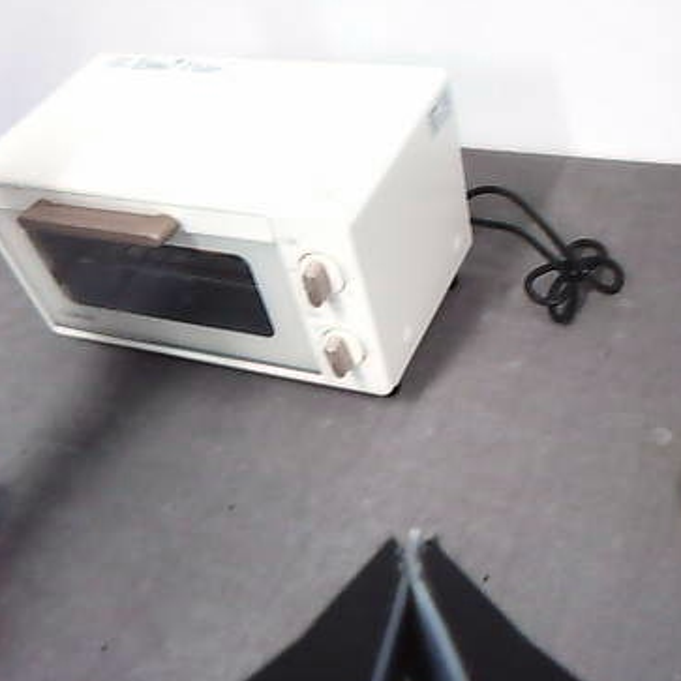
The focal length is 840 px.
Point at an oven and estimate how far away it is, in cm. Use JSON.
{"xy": [224, 211], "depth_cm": 60.3}
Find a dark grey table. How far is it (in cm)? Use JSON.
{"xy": [552, 475], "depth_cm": 65.5}
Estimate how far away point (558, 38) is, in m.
0.848
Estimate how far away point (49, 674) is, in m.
0.601
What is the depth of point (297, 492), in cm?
68.0
